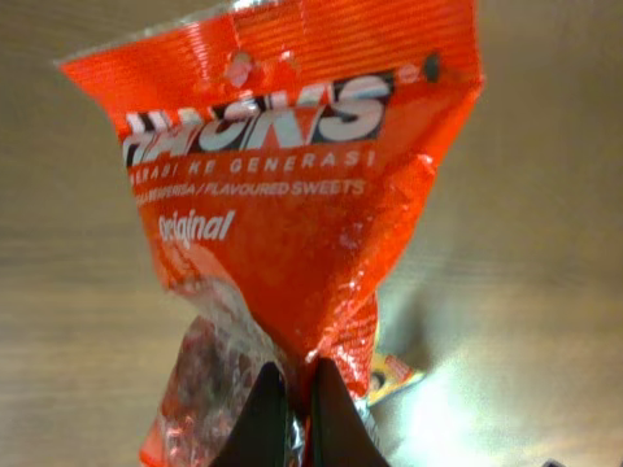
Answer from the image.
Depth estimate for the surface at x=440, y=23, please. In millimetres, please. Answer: About 113 millimetres.
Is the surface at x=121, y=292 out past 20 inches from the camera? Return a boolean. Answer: false
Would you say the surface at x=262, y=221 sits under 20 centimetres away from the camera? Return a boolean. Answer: true
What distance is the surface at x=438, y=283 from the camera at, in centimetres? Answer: About 47.4 centimetres from the camera.
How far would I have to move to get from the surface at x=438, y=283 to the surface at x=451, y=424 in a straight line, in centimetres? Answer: roughly 18.6 centimetres
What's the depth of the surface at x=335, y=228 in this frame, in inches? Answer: Roughly 4.0 inches.
